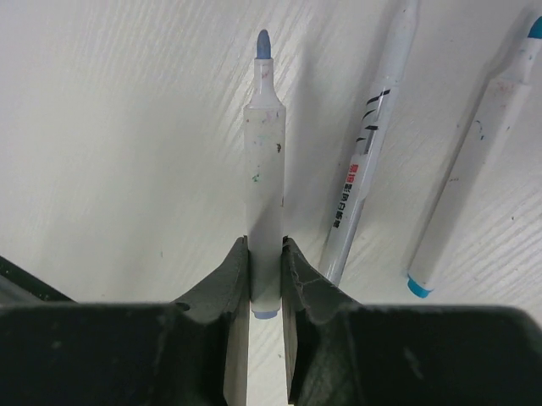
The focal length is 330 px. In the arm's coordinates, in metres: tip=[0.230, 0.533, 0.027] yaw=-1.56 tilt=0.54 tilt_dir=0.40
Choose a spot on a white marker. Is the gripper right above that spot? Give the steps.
White marker: pixel (264, 123)
Where the gripper would land: (272, 229)
Gap right in the image ≈ 0.006 m (measured parallel to the ground, though from here the point appears left of the landing spot)
Gap up in the image ≈ 0.057 m
Image right, in the arm's axes = (cos(yaw), sin(yaw)) = (cos(-1.56), sin(-1.56)) = (0.011, -1.000)
Image up, in the arm's axes = (-sin(yaw), cos(yaw)) = (1.000, 0.011)
Move = gap right × image right + gap up × image up = 0.006 × (0.011, -1.000) + 0.057 × (1.000, 0.011) = (0.057, -0.005) m
Target = tip + move = (0.230, 0.533) + (0.057, -0.005) = (0.287, 0.528) m
Distance to move = √(0.057² + (-0.005)²) = 0.057 m
Lined up (within 0.02 m)? 0.057 ≥ 0.02, so no
